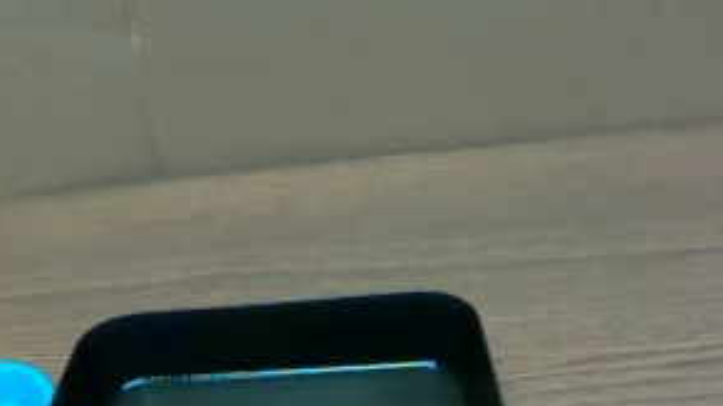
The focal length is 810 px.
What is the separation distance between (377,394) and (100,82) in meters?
0.345

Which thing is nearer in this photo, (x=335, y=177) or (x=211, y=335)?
(x=211, y=335)

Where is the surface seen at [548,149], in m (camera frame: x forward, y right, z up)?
(0.618, 0.131, 0.039)

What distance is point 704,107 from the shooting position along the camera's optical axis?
629 mm

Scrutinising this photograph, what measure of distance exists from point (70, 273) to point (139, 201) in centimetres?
10.6

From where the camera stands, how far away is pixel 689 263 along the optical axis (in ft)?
1.540

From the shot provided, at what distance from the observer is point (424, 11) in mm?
584

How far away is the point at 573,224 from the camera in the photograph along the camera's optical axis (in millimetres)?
518

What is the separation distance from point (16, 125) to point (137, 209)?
126 millimetres

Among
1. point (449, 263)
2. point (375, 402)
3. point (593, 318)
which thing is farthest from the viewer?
point (449, 263)

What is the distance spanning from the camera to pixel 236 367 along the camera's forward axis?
39.6cm

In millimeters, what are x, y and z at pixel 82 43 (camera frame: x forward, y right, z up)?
(577, -208, 121)

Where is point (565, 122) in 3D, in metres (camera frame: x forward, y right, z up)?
(0.630, 0.146, 0.059)

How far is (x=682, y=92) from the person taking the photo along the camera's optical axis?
24.52 inches

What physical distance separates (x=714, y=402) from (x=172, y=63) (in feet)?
1.335

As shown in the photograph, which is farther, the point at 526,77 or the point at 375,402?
the point at 526,77

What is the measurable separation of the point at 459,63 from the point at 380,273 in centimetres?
19.4

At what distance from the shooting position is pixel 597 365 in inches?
15.74

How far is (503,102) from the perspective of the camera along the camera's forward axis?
2.034 feet

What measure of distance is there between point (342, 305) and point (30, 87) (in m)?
0.350

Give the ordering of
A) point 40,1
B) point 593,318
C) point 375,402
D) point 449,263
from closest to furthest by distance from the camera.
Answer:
point 375,402, point 593,318, point 449,263, point 40,1

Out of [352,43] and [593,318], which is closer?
[593,318]

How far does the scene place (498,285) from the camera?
46.3cm
